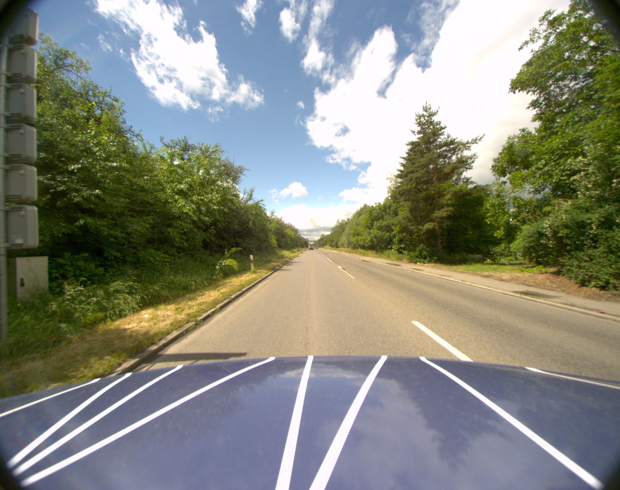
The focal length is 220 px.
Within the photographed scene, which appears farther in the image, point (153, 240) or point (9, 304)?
point (153, 240)

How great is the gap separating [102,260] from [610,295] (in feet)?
53.6

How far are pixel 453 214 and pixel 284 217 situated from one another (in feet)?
125

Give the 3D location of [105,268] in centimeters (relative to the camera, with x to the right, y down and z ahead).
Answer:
(-709, 71, 750)

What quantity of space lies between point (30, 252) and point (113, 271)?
18.2 feet

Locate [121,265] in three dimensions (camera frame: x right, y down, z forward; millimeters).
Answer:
(-6994, 658, 8017)

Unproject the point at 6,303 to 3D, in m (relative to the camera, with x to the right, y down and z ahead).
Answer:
(-6.81, 1.25, 4.86)

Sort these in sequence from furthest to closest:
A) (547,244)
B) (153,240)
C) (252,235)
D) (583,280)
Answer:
(252,235), (153,240), (547,244), (583,280)

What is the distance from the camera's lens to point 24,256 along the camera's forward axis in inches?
115

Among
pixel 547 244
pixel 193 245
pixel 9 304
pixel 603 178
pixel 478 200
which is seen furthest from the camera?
pixel 478 200

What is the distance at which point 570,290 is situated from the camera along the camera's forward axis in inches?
284

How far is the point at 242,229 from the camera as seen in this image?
788 inches

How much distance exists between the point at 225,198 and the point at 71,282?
8387 mm

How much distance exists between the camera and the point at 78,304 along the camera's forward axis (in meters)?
5.23

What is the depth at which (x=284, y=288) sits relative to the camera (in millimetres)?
8711

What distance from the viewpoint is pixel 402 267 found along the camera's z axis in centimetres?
1650

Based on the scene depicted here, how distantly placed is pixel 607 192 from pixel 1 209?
13104 millimetres

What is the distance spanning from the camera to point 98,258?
8.25 meters

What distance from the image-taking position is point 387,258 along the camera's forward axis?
24150mm

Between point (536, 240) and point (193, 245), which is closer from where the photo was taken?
point (536, 240)

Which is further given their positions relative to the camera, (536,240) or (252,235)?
(252,235)

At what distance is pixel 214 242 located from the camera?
1662cm

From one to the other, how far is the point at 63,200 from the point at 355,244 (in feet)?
159
